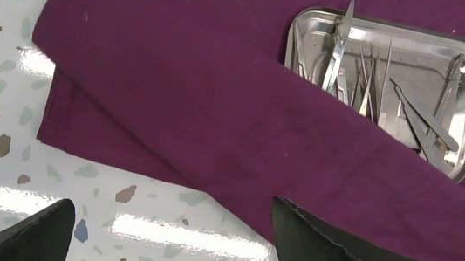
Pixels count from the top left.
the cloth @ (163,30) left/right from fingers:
0.6 inches to the left
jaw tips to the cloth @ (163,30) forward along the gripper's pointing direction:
8.3 inches
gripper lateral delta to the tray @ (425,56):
10.5 inches to the right
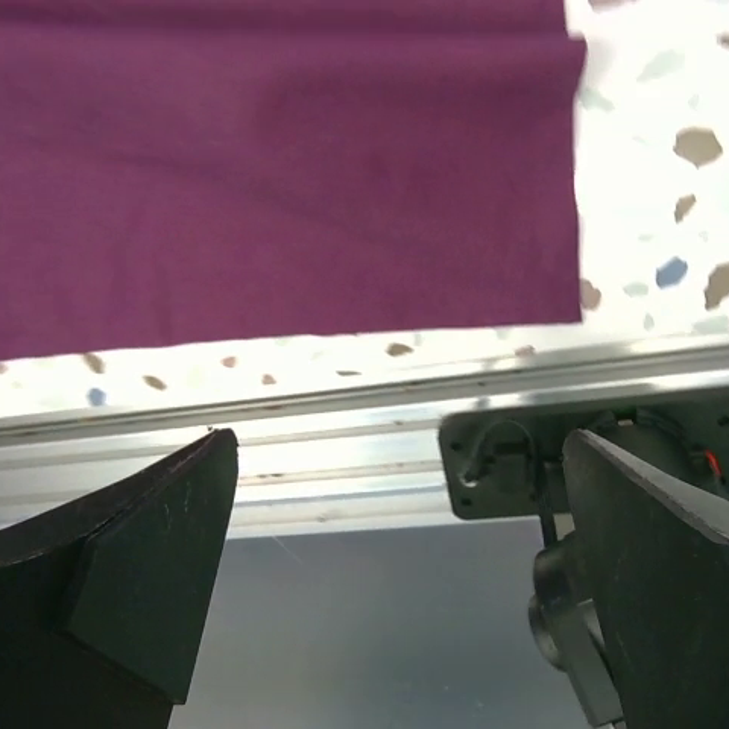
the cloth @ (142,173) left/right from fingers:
5.0 inches to the left
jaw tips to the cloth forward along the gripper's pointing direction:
7.1 inches
